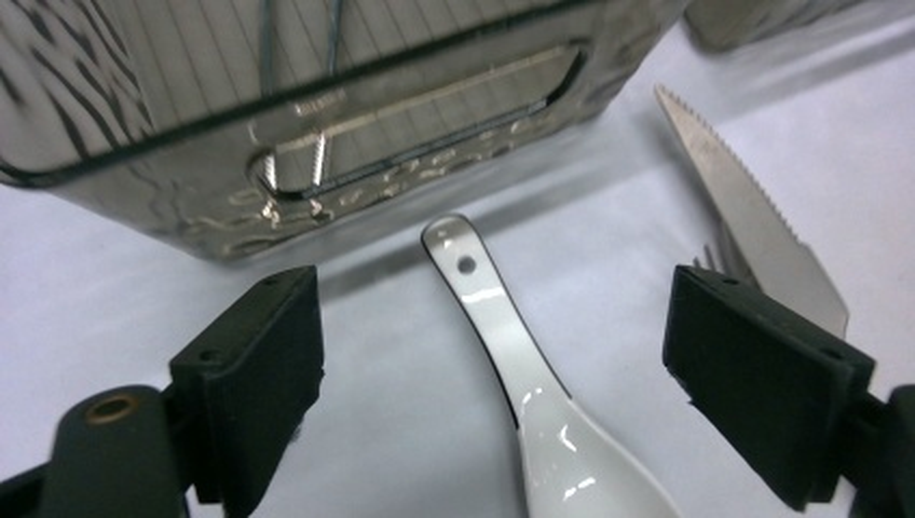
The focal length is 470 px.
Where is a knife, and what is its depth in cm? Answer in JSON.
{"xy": [786, 268], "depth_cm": 15.2}
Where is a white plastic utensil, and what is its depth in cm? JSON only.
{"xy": [585, 478], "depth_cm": 14.5}
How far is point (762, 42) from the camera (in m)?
0.182
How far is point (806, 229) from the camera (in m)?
0.168
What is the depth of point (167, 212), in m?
0.100
